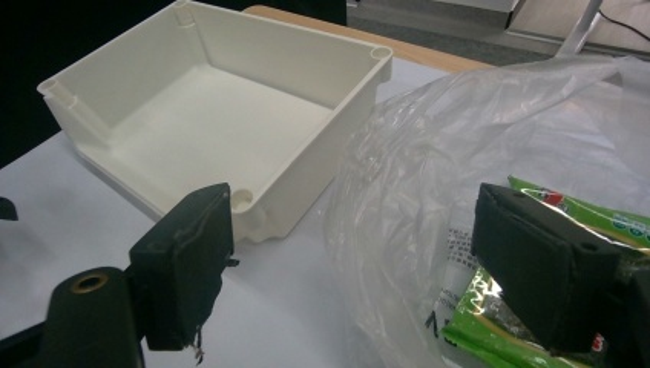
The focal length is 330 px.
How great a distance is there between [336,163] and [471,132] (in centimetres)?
11.8

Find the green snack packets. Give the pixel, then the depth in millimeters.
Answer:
(492, 325), 195 millimeters

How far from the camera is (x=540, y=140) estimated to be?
11.28 inches

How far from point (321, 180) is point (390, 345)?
15.2 cm

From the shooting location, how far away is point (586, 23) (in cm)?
137.7

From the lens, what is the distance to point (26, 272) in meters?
0.292

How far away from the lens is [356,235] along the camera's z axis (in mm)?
177

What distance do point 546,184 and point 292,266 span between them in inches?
8.50

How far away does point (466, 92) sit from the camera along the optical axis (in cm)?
20.3

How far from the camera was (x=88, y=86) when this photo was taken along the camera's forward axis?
1.161ft

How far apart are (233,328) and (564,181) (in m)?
0.283

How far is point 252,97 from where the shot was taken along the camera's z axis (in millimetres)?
394

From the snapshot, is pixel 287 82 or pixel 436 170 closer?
pixel 436 170

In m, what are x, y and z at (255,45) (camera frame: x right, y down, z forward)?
(-0.078, -0.157, 0.377)

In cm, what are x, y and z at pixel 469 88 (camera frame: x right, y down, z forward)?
(8.9, -5.8, 20.3)

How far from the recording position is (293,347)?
226 millimetres

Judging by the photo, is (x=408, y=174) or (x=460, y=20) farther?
(x=460, y=20)

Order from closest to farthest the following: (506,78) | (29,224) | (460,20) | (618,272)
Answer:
(618,272) < (506,78) < (29,224) < (460,20)
